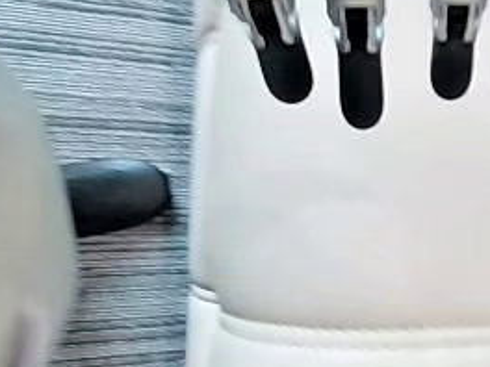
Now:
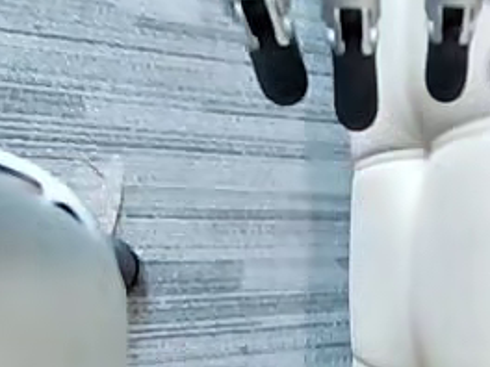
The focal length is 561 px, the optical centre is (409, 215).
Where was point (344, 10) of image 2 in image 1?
on the gripper
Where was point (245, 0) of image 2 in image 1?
on the gripper
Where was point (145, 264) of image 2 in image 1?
out of view
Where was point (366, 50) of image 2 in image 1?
on the gripper
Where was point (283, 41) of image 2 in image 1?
on the gripper
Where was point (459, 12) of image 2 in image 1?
on the gripper
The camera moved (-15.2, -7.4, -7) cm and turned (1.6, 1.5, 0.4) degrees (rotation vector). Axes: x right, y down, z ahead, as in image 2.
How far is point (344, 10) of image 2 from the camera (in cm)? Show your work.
In image 1: it moves with the camera, so can't triangulate
Depth ≈ 15.4 cm
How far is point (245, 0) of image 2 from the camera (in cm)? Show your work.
In image 1: it moves with the camera, so can't triangulate
Depth ≈ 14.0 cm
